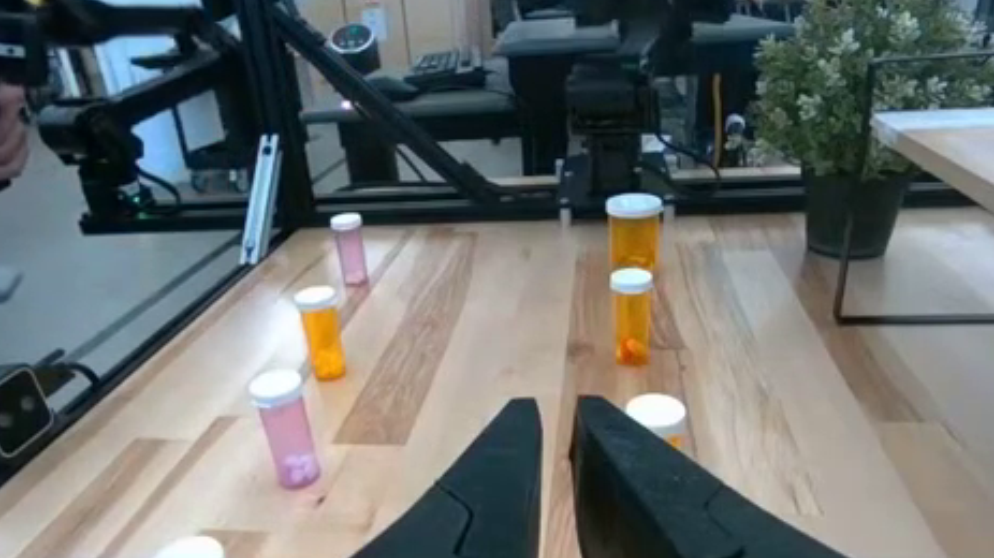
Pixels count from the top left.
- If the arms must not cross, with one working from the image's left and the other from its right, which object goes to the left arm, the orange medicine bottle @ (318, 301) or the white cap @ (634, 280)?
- the orange medicine bottle
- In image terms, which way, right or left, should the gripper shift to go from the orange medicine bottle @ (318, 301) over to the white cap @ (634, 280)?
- right
